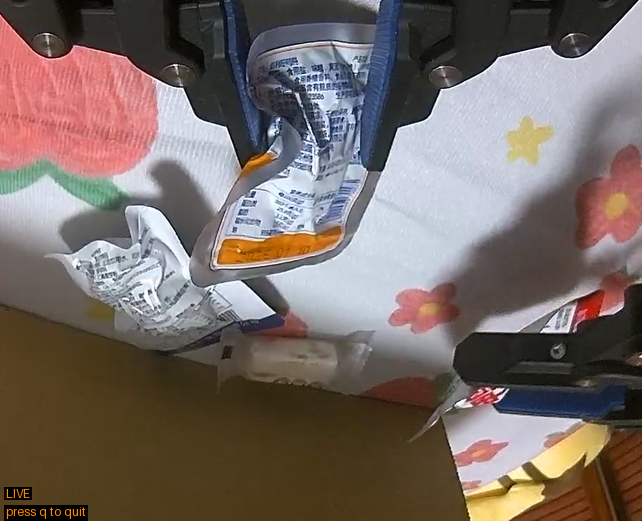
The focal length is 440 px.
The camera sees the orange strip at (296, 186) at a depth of one hundred thirteen millimetres.
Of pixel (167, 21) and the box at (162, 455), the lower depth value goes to pixel (167, 21).
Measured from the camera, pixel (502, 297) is one hundred ninety-three millimetres away.
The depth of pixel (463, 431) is two hundred ninety-five millimetres.
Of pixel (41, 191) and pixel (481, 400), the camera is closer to pixel (41, 191).
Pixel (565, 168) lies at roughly one hundred forty-seven millimetres from the camera.
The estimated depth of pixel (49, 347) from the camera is one hundred sixty-one millimetres.
